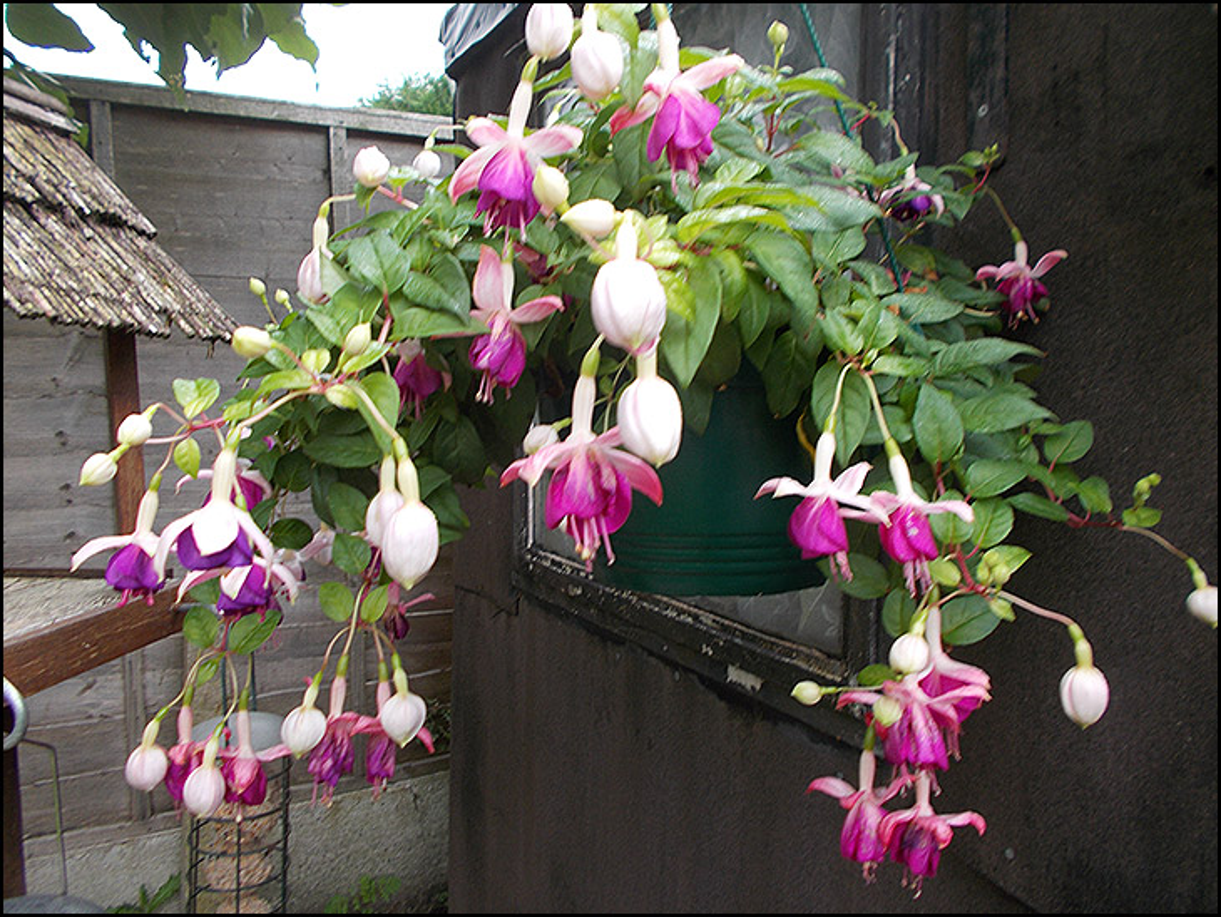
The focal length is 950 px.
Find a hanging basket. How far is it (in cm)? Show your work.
Pixel: (720, 509)
Endpoints: (669, 594), (771, 415)
Apparent size = √((771 - 669)² + (594 - 415)²) = 206 px
Real size ≈ 13.9 cm
Distance = focal length × real size / apparent size = 950 × 13.9 / 206 = 64.1 cm
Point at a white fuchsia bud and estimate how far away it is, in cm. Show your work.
Pixel: (596, 59)
Endpoints: (589, 4), (599, 101)
Apparent size = √((599 - 589)² + (101 - 4)²) = 98 px
Real size ≈ 4.8 cm
Distance = focal length × real size / apparent size = 950 × 4.8 / 98 = 46.5 cm
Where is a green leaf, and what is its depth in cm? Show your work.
Pixel: (694, 328)
Endpoints: (679, 387), (706, 260)
Apparent size = √((706 - 679)² + (387 - 260)²) = 130 px
Real size ≈ 6.2 cm
Distance = focal length × real size / apparent size = 950 × 6.2 / 130 = 45.3 cm
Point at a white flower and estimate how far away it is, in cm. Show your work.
Pixel: (651, 419)
Endpoints: (646, 375), (658, 466)
Apparent size = √((658 - 646)² + (466 - 375)²) = 92 px
Real size ≈ 3.9 cm
Distance = focal length × real size / apparent size = 950 × 3.9 / 92 = 40.3 cm
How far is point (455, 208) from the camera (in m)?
0.598
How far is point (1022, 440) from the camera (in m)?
0.593
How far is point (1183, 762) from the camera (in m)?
0.615
